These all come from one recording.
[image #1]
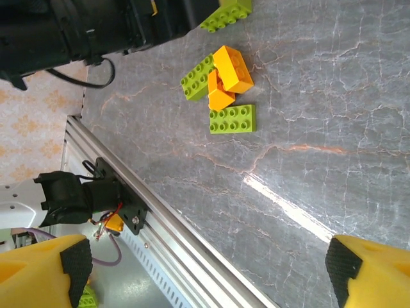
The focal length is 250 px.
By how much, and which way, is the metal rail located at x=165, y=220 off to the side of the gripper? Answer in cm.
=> Left: 7.1 cm
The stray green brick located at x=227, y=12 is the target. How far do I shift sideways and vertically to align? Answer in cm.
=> Right: 2.2 cm; up: 9.1 cm
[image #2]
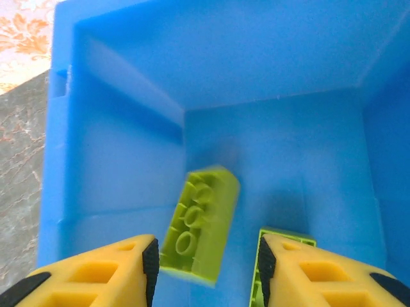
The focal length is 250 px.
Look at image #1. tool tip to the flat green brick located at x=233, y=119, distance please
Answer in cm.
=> 22.4 cm
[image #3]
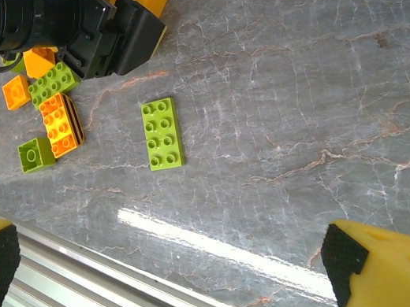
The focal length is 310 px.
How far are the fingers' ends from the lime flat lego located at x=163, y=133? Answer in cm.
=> 19.2 cm
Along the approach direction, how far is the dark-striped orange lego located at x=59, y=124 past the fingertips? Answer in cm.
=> 22.0 cm
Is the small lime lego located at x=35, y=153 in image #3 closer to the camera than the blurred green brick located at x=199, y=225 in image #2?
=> Nope
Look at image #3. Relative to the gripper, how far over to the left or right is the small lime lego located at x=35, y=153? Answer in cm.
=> Left: 14.5 cm
